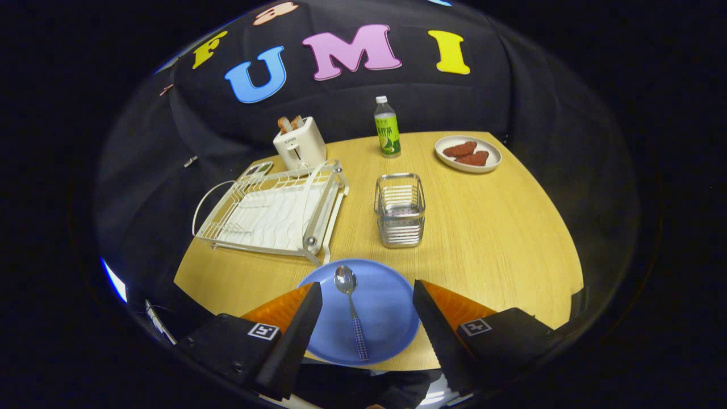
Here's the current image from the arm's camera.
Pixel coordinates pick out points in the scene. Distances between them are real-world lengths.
The Euclidean distance from the point at x=518, y=275 to the point at x=443, y=109 measures 758 mm.
Of the point at x=329, y=295 and the point at x=285, y=109, the lower depth value goes to the point at x=329, y=295.
In camera coordinates, the point at x=443, y=109 has a depth of 636 mm.
